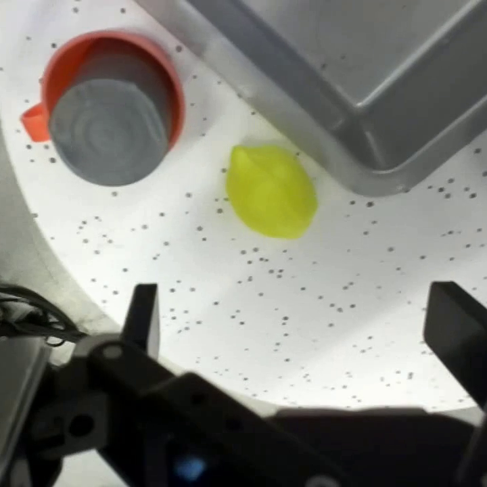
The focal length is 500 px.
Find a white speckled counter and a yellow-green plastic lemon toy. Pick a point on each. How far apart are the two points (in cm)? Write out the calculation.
White speckled counter: at (292, 338), depth ≈ 31.8 cm
Yellow-green plastic lemon toy: at (272, 193), depth ≈ 22.4 cm
Gap in the image plane ≈ 8.7 cm
Depth gap = 31.8 - 22.4 = 9.4 cm
Straight-line distance = √(gap in the image plane² + depth gap²) = √(8.7² + 9.4²) = 12.8 cm
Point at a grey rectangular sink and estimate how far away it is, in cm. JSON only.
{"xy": [266, 78], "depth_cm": 22.2}
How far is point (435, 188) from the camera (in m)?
0.253
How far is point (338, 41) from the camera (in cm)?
28.2
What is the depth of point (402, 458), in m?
0.084
